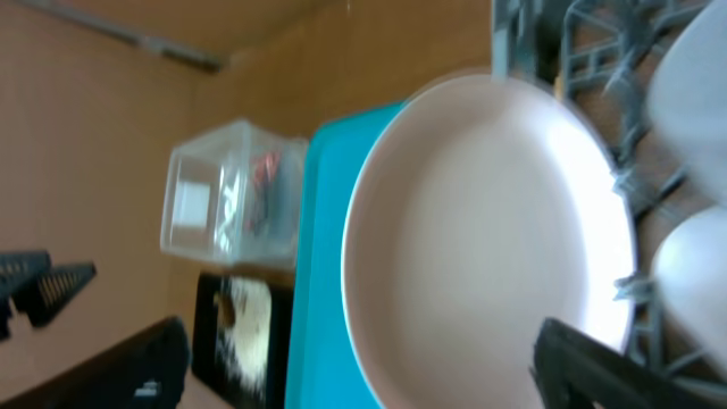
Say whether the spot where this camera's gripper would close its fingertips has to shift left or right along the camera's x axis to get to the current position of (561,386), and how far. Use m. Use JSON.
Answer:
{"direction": "right", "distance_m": 0.046}

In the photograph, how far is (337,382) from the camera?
43.1 centimetres

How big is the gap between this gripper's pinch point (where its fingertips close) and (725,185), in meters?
0.17

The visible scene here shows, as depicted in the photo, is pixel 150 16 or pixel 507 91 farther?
pixel 150 16

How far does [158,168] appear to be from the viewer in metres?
0.94

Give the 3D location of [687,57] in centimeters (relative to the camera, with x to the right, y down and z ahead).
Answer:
(15.0, -6.6, 16.7)

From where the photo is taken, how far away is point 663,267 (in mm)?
181

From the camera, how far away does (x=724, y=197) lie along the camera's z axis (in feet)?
0.53

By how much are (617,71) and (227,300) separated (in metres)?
0.64

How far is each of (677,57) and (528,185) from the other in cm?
9.1

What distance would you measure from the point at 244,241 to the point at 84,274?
180 mm

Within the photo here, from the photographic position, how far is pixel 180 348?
92 mm

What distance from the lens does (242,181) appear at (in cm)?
45.5

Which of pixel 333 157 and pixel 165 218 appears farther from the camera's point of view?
pixel 165 218

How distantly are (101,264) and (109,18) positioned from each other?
1.779 feet

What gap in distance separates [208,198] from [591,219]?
0.67m

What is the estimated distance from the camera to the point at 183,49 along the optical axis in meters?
0.96

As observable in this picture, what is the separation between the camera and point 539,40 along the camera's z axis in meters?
0.25

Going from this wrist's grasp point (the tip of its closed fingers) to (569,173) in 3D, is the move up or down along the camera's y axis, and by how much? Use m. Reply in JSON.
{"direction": "up", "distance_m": 0.052}

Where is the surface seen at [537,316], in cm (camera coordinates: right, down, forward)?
(10.5, 6.8, 21.8)

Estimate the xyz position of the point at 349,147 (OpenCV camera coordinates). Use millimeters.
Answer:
(-14, -71, 468)

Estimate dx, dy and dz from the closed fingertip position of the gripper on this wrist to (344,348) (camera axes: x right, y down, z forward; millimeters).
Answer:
(-18, 135, 334)

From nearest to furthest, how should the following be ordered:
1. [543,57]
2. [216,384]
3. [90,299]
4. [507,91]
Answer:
[507,91], [543,57], [216,384], [90,299]

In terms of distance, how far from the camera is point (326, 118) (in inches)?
20.43

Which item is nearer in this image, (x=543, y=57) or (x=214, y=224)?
(x=543, y=57)

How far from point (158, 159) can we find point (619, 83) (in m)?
0.97

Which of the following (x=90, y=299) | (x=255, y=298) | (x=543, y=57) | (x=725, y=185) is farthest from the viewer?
(x=90, y=299)
